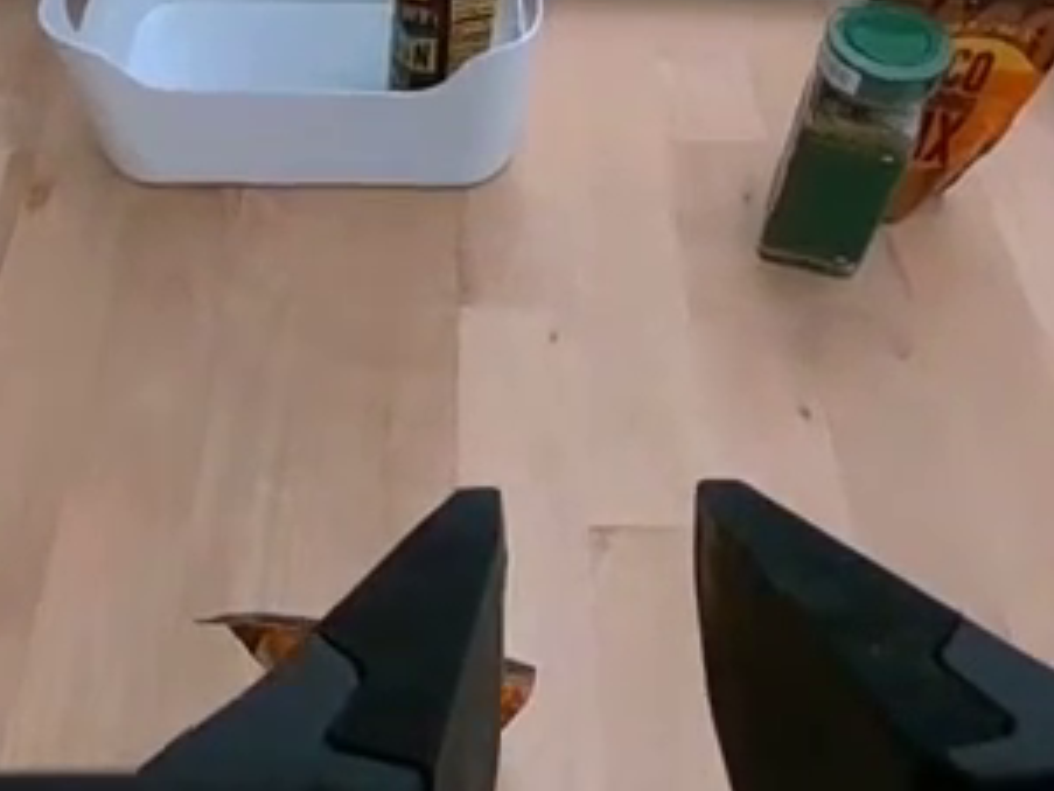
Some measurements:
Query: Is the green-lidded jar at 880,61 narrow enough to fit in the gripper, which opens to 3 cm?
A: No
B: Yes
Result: A: No
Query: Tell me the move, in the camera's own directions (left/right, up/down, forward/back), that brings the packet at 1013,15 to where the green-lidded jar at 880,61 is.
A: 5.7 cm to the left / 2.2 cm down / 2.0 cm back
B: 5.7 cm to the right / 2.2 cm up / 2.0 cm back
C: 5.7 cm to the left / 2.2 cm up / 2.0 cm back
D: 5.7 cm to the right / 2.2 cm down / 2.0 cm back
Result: A: 5.7 cm to the left / 2.2 cm down / 2.0 cm back
